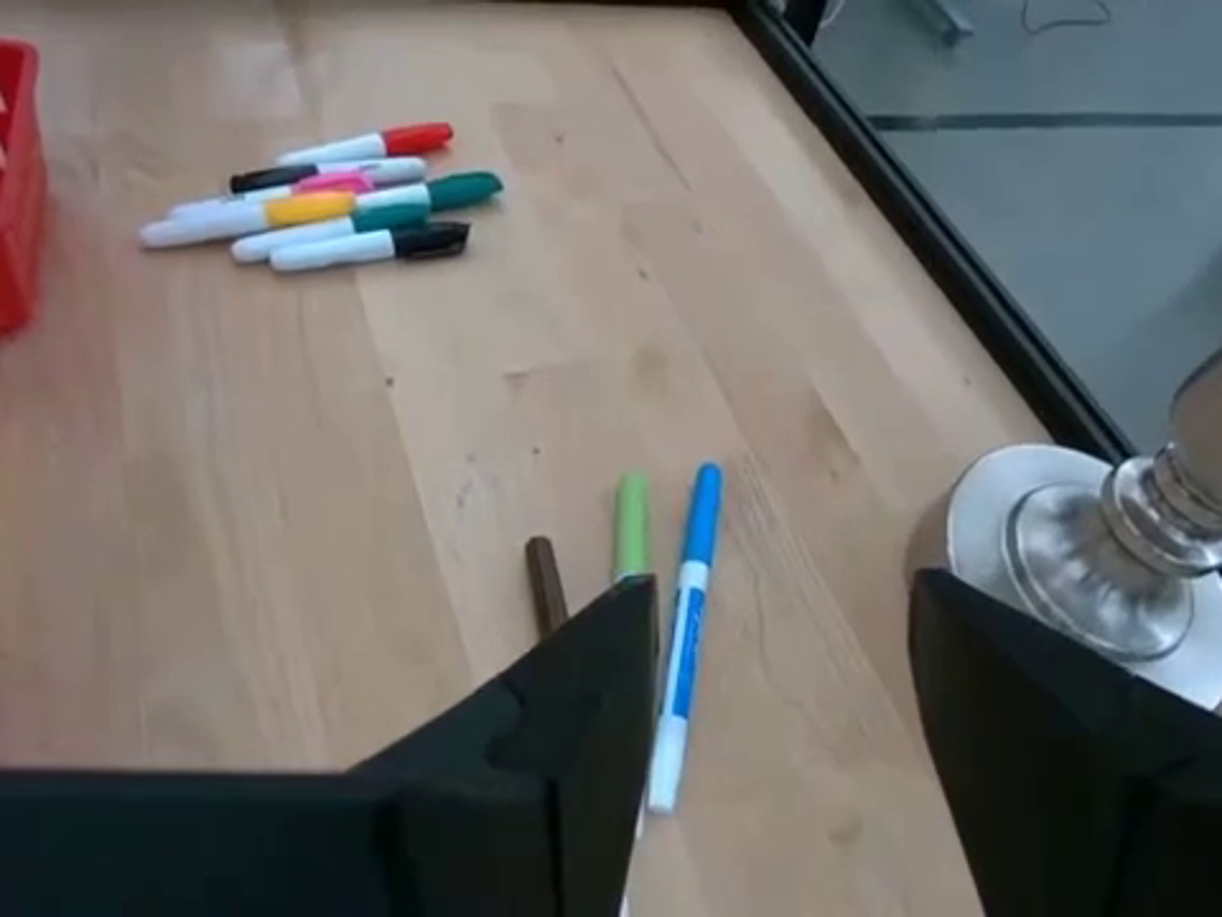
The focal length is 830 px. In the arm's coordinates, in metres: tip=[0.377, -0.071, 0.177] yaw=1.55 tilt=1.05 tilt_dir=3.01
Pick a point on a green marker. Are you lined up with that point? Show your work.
Green marker: pixel (627, 546)
Where the gripper would land if lowered straight down: (616, 894)
Gap right in the picture ≈ -0.005 m
Gap up in the picture ≈ 0.116 m
Picture right, in the arm's axes = (cos(yaw), sin(yaw)) = (cos(1.55), sin(1.55)) = (0.021, 1.000)
Picture up, in the arm's axes = (-sin(yaw), cos(yaw)) = (-1.000, 0.021)
Move = gap right × picture right + gap up × picture up = -0.005 × (0.021, 1.000) + 0.116 × (-1.000, 0.021) = (-0.116, -0.003) m
Target = tip + move = (0.377, -0.071) + (-0.116, -0.003) = (0.261, -0.074) m
Distance to move = √((-0.116)² + (-0.003)²) = 0.116 m
Lined up (within 0.02 m)? 0.116 ≥ 0.02, so no
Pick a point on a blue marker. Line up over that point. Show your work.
Blue marker: pixel (706, 487)
Where the gripper would land if lowered straight down: (616, 894)
Gap right in the picture ≈ 0.024 m
Gap up in the picture ≈ 0.147 m
Picture right, in the arm's axes = (cos(yaw), sin(yaw)) = (cos(1.55), sin(1.55)) = (0.021, 1.000)
Picture up, in the arm's axes = (-sin(yaw), cos(yaw)) = (-1.000, 0.021)
Move = gap right × picture right + gap up × picture up = 0.024 × (0.021, 1.000) + 0.147 × (-1.000, 0.021) = (-0.146, 0.027) m
Target = tip + move = (0.377, -0.071) + (-0.146, 0.027) = (0.231, -0.044) m
Distance to move = √((-0.146)² + 0.027²) = 0.148 m
Lined up before moving (within 0.02 m)? 0.148 ≥ 0.02, so no
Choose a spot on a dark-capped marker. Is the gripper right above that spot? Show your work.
Dark-capped marker: pixel (423, 240)
Where the gripper would land if lowered straight down: (616, 894)
Gap right in the picture ≈ -0.109 m
Gap up in the picture ≈ 0.260 m
Picture right, in the arm's axes = (cos(yaw), sin(yaw)) = (cos(1.55), sin(1.55)) = (0.021, 1.000)
Picture up, in the arm's axes = (-sin(yaw), cos(yaw)) = (-1.000, 0.021)
Move = gap right × picture right + gap up × picture up = -0.109 × (0.021, 1.000) + 0.260 × (-1.000, 0.021) = (-0.262, -0.104) m
Target = tip + move = (0.377, -0.071) + (-0.262, -0.104) = (0.115, -0.175) m
Distance to move = √((-0.262)² + (-0.104)²) = 0.282 m
Lined up (within 0.02 m)? 0.282 ≥ 0.02, so no
